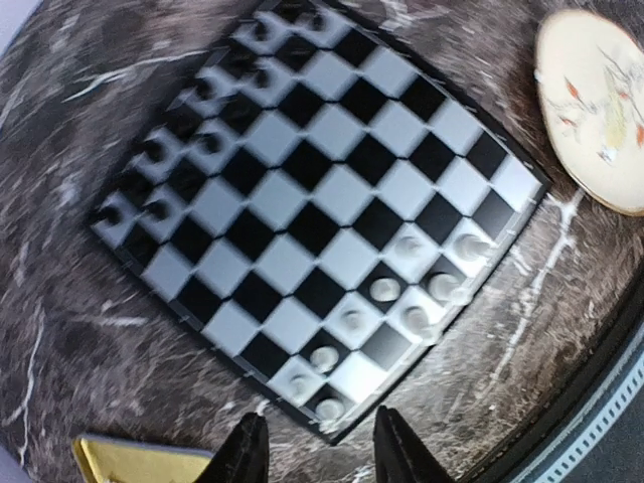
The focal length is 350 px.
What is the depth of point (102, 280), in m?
0.266
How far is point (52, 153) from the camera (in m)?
0.263
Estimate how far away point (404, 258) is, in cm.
23.6
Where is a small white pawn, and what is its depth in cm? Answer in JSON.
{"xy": [470, 247], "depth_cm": 23.3}
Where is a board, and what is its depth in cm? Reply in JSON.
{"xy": [318, 203], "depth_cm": 23.7}
